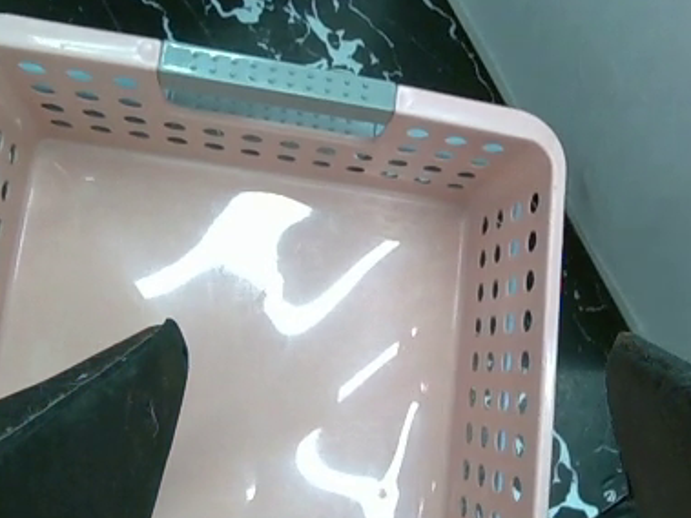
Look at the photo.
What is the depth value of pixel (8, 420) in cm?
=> 9.8 centimeters.
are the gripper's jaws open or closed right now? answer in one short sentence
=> the gripper is open, with its two dark fingers spread wide apart.
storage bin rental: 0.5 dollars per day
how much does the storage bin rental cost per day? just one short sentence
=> it costs 0.5 dollars per day.
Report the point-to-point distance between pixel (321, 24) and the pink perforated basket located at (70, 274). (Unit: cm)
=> 17.8 centimeters.
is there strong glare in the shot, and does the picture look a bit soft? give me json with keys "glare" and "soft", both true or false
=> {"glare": true, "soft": true}
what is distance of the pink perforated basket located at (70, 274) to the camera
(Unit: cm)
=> 30.4 centimeters.
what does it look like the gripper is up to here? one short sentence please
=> it's hovering over an empty pink basket, maybe about to grab it or having just dropped something off, but the exact task isn't clear.
